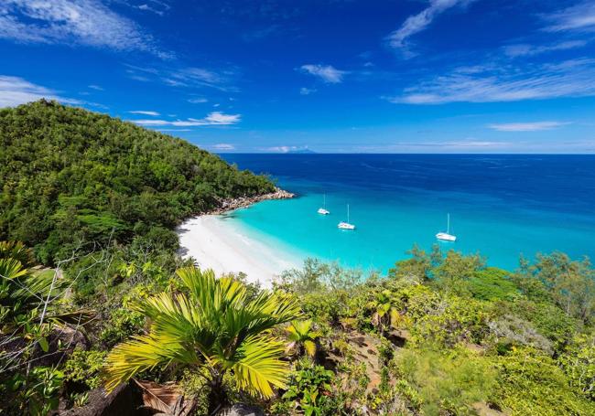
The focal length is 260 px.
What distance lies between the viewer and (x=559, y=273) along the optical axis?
16516 millimetres

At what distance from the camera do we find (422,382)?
5.82 metres

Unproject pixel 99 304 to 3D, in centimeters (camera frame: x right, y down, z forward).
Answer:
(-506, 246, 674)

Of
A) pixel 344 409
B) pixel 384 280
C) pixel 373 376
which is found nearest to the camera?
pixel 344 409

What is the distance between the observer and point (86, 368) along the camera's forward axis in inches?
172

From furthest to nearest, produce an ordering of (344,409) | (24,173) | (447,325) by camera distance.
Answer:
(24,173) → (447,325) → (344,409)

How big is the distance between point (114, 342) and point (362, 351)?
6.59 meters

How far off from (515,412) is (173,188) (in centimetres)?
4126

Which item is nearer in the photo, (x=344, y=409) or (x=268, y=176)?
(x=344, y=409)

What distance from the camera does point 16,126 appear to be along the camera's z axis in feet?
112

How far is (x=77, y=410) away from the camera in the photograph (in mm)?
3441

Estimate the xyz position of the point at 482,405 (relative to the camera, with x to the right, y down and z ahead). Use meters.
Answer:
(4.45, 4.74, 6.33)

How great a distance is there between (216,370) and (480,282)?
1651 centimetres

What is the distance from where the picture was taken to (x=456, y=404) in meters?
5.20

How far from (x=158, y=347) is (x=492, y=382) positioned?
655 centimetres

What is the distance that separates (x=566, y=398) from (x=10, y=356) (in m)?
8.97

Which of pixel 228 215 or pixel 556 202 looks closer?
pixel 228 215

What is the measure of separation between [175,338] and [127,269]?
10.7 ft

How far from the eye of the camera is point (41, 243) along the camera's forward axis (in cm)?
1930

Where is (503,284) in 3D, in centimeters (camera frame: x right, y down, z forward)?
(1167, 437, 1498)

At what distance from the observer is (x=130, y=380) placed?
4.02 metres

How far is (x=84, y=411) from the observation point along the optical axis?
3.46 m

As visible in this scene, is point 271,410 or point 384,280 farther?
point 384,280
